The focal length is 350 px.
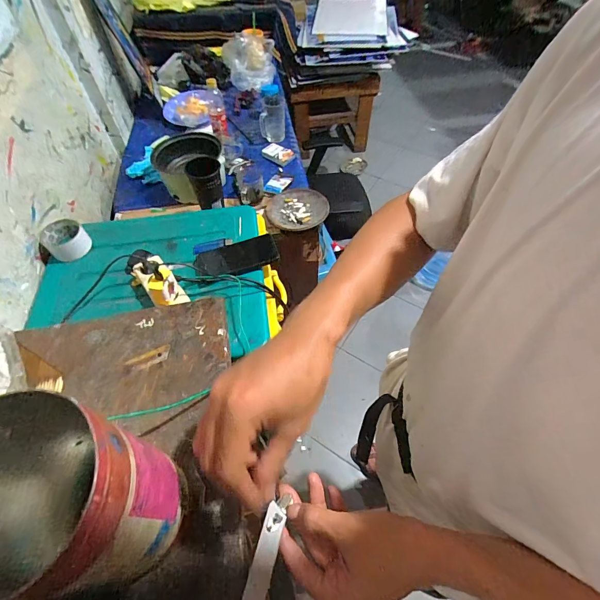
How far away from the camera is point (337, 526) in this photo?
28.5 centimetres

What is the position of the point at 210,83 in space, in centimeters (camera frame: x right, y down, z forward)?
(-28.7, -69.3, 111.0)

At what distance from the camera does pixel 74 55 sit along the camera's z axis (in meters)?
0.943

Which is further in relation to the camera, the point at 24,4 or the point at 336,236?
the point at 336,236

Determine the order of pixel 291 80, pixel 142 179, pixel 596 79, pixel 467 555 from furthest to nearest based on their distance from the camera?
pixel 291 80 → pixel 142 179 → pixel 467 555 → pixel 596 79

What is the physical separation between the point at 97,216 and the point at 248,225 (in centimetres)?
47.6

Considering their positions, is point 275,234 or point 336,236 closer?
point 275,234

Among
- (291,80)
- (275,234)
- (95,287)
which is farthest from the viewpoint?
(291,80)

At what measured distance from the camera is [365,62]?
1.906 metres

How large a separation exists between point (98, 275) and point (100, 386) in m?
0.442

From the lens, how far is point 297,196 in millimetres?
1002

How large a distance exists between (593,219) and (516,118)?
116mm

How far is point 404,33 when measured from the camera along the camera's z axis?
6.368ft

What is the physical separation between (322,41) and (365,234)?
6.588 ft

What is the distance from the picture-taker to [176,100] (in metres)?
1.264

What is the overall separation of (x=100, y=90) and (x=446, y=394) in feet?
4.161

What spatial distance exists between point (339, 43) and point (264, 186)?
1.339 meters

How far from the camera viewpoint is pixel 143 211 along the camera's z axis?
1.004 meters

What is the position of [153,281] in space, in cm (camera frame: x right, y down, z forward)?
(-25.4, -3.3, 60.1)

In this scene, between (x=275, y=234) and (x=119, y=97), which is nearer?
(x=275, y=234)

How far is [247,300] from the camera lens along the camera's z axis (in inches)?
26.82

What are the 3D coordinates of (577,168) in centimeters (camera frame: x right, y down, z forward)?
(15.9, -7.6, 19.9)

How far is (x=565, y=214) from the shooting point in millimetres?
202
